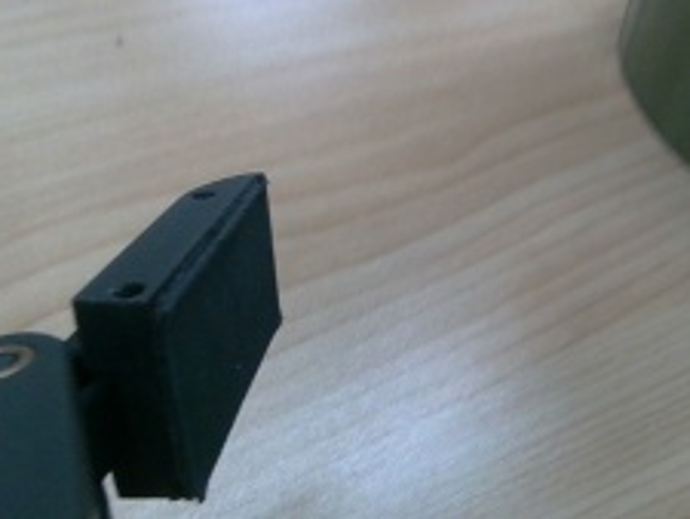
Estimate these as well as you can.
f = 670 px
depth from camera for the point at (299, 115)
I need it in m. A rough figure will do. ~0.21 m
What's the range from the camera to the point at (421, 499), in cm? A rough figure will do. ~14 cm
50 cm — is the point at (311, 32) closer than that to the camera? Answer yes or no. Yes
